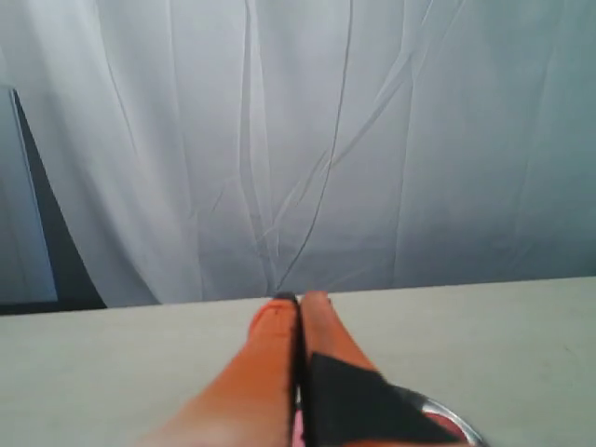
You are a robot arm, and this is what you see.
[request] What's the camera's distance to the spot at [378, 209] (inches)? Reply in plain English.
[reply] The spot at [378, 209] lies at roughly 36.9 inches from the camera.
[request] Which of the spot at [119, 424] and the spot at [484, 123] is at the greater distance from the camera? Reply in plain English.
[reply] Between the spot at [484, 123] and the spot at [119, 424], the one that lies farther from the camera is the spot at [484, 123].
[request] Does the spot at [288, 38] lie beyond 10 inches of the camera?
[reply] Yes
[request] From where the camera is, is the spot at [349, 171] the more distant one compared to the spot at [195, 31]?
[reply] Yes
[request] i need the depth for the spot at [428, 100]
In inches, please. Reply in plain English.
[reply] Along the camera's viewing axis, the spot at [428, 100] is 33.5 inches out.
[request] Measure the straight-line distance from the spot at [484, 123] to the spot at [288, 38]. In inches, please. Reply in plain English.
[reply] distance from the spot at [484, 123] to the spot at [288, 38] is roughly 16.0 inches
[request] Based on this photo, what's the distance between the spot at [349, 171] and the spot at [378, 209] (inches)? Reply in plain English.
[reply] The actual distance between the spot at [349, 171] and the spot at [378, 209] is close to 4.2 inches.
